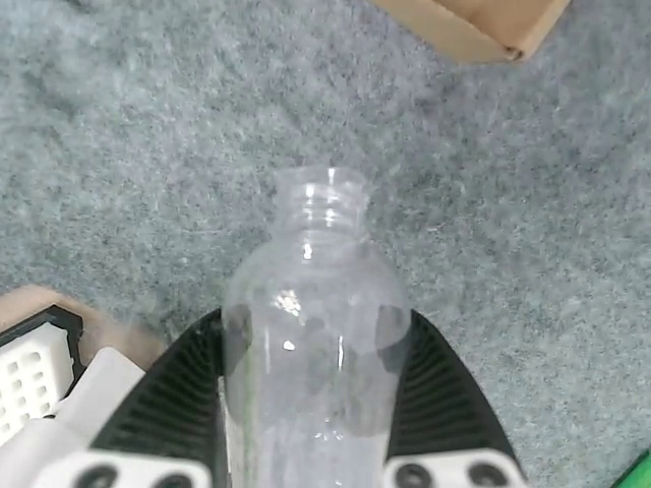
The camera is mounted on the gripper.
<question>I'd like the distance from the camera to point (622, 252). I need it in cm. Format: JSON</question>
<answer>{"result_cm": 21.8}</answer>
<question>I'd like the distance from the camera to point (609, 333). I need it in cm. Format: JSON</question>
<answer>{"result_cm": 23.4}</answer>
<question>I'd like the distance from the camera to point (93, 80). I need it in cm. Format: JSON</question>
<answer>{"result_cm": 17.6}</answer>
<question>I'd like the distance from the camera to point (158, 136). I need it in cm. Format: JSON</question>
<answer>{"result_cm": 18.5}</answer>
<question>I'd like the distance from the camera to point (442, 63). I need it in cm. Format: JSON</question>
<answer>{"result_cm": 18.3}</answer>
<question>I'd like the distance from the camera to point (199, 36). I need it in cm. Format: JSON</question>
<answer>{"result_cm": 17.3}</answer>
